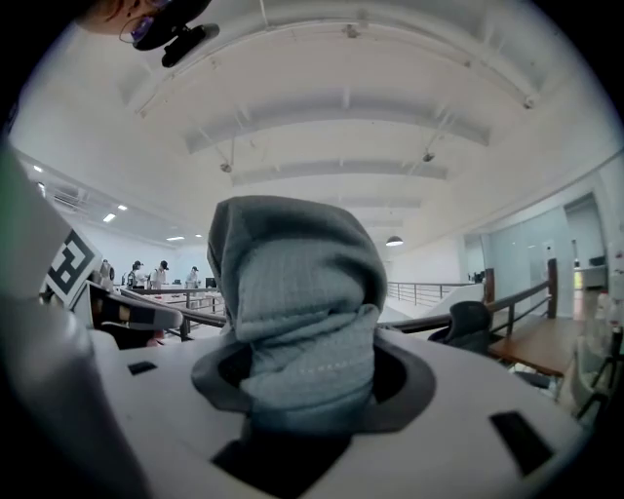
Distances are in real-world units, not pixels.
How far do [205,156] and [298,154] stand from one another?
6.243 ft

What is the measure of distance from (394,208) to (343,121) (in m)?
3.521

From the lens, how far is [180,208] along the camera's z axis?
2020 mm

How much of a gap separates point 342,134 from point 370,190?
2.107 meters

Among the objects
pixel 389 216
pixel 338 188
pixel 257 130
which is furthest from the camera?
pixel 389 216

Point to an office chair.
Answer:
(468, 326)

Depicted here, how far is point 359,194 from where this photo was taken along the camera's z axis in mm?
4194

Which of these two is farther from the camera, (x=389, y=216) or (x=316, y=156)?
(x=389, y=216)

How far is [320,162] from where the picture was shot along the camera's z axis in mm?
2978

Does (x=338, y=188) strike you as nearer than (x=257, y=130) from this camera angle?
No

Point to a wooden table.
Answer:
[546,346]

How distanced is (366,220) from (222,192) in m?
4.810

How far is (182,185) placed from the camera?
78.68 inches

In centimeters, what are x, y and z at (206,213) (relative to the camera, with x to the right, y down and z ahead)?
(-226.3, -81.5, 266.6)

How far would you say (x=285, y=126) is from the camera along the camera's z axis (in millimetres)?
1821

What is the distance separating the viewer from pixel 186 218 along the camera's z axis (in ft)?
7.127

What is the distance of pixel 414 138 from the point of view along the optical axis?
2020 millimetres

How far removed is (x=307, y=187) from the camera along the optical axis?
153.59 inches

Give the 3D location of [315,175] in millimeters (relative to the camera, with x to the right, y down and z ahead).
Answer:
(58, -1766, 3166)
